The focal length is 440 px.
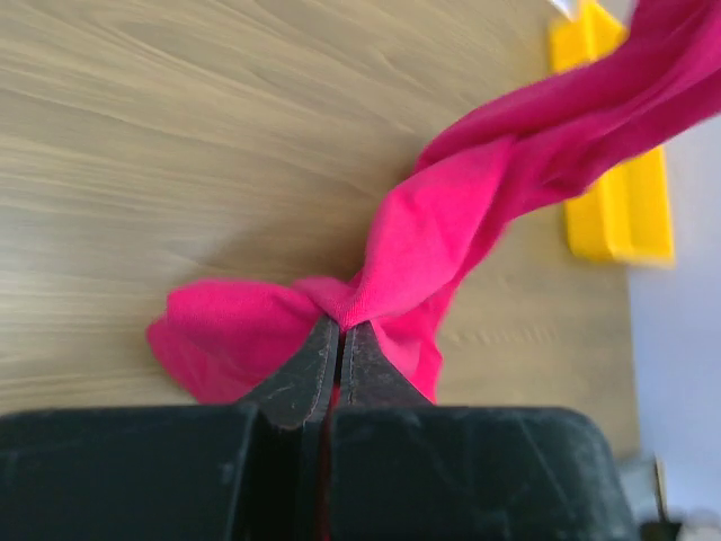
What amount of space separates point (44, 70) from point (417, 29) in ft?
1.165

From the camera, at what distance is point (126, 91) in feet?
0.932

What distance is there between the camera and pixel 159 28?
301 mm

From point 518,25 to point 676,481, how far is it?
0.750 meters

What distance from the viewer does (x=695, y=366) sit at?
2.269ft

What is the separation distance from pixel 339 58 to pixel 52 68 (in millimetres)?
227

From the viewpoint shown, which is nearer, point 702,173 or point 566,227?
point 566,227

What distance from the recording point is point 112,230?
27.1 cm

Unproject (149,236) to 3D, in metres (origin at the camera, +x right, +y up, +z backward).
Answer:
(-0.139, 0.026, -0.284)

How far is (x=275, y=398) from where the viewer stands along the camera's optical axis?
81mm

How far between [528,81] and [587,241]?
0.235 metres

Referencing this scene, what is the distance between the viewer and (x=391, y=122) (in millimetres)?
432

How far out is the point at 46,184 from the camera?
253 millimetres

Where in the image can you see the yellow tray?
(614, 203)

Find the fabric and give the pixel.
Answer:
(428,242)

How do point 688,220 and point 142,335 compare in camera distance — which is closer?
point 142,335

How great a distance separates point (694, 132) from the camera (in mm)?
718

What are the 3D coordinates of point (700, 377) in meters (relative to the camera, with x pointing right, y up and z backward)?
(0.530, -0.157, -0.686)

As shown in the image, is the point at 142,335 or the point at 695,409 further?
the point at 695,409
